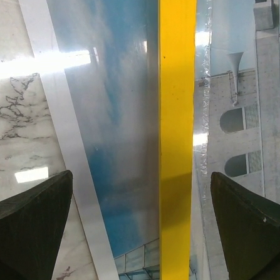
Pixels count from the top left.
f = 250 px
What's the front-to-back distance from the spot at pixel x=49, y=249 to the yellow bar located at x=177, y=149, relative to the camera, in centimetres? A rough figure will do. 4
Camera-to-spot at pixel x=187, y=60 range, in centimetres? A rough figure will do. 14
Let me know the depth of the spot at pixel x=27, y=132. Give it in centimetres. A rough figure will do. 16
